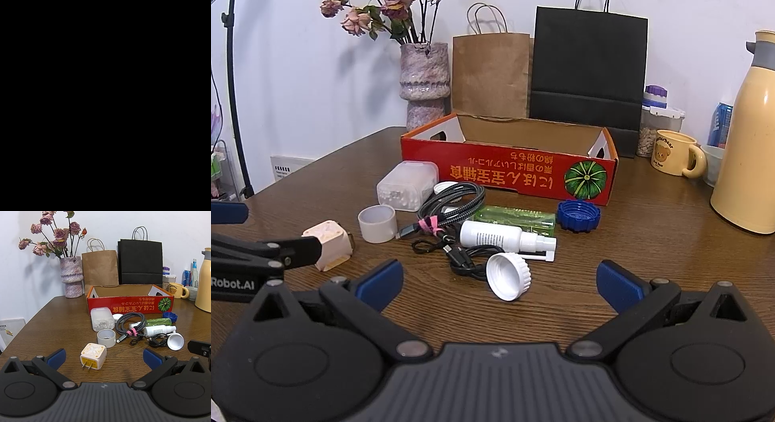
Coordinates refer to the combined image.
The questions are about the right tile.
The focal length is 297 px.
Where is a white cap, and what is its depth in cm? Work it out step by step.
Position in the image: (508, 275)
Endpoints: (497, 253), (519, 297)
Apparent size = √((519 − 497)² + (297 − 253)²) = 49 px
True size ≈ 4.2 cm
Depth = focal length × true size / apparent size = 297 × 4.2 / 49 = 25.5 cm
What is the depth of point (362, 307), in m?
0.069
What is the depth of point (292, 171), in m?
1.094
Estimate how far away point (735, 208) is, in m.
0.360
